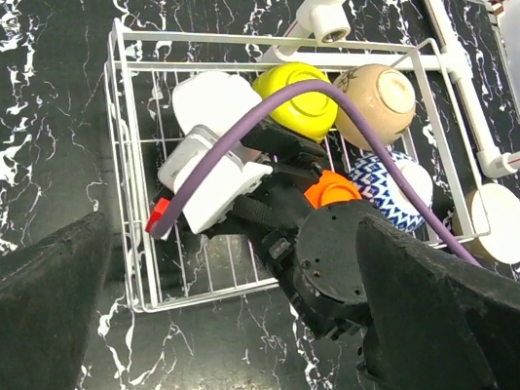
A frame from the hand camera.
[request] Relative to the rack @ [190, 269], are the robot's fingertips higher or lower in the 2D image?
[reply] Higher.
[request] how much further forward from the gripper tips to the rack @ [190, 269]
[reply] Roughly 136 mm.
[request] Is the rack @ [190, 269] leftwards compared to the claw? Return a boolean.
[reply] true
